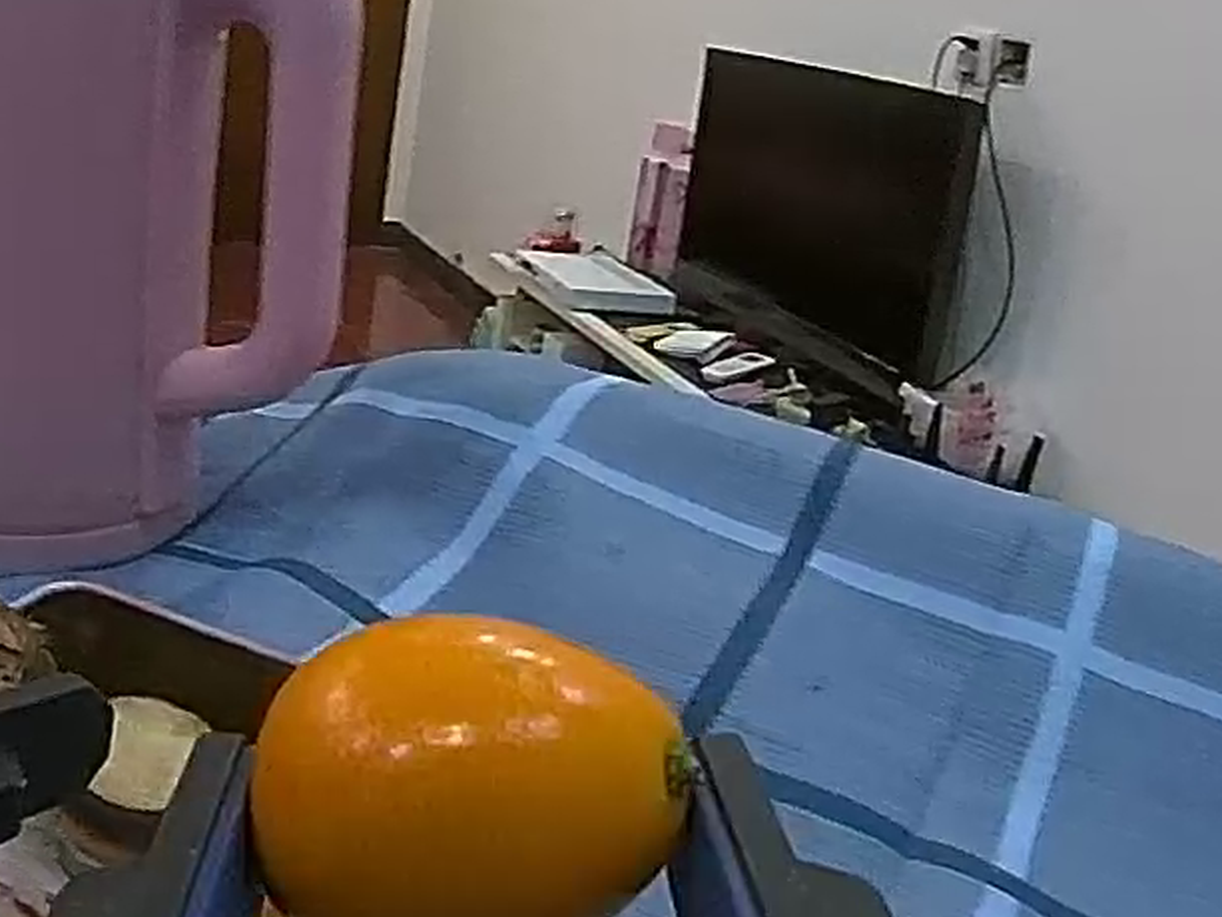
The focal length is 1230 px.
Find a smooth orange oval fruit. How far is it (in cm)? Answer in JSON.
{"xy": [471, 792], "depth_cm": 9.9}
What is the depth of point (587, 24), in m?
3.139
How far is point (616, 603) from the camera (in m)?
0.400
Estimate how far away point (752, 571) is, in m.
0.409
